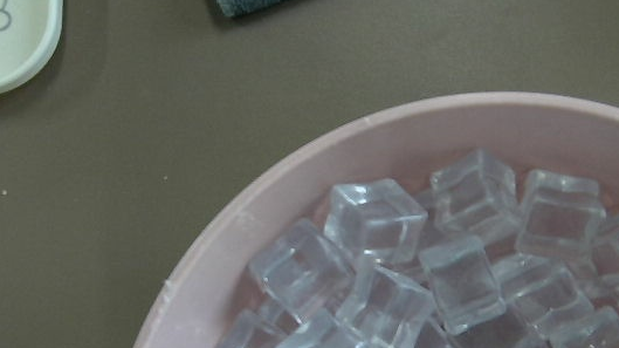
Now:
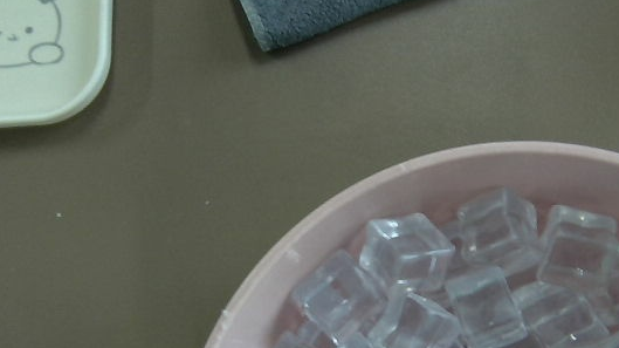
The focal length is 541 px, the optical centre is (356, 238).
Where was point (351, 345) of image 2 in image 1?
[315, 322]
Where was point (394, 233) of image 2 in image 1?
[362, 199]
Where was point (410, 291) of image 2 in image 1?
[379, 263]
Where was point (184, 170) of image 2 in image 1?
[141, 144]
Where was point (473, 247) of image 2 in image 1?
[447, 214]
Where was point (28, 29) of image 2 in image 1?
out of view
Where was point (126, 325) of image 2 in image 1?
[79, 309]
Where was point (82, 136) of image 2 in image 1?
[31, 108]
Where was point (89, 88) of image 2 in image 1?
[38, 55]
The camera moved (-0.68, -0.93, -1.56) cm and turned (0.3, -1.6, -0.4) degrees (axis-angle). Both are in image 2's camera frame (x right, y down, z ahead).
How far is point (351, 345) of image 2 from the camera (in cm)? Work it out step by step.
Same point in image 1: (315, 322)
Lens distortion: small
With the camera's turn undone = (315, 322) rotated by (-0.3, 1.6, 0.4) degrees = (330, 325)
Disparity in x = 330 − 351 = -21 px
Pixels from centre = 330 − 356 = -26 px
Depth = (focal length × move right − pixels from centre × move ahead) / disparity = (541 × (-0.68) − (-26) × (-1.56)) / (-21) = (-367.88 − 40.56) / (-21) = -408.44 / (-21) = 19.4 cm
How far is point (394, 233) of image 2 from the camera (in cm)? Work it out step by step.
Same point in image 1: (362, 199)
Lens distortion: small
With the camera's turn undone = (362, 199) rotated by (-0.3, 1.6, 0.4) degrees = (377, 202)
Disparity in y = 202 − 233 = -31 px
Pixels from centre = 202 − 238 = -36 px
Depth = (focal length × move down − pixels from centre × move ahead) / disparity = (541 × (-0.93) − (-36) × (-1.56)) / (-31) = (-503.13 − 56.16) / (-31) = -559.29 / (-31) = 18.0 cm
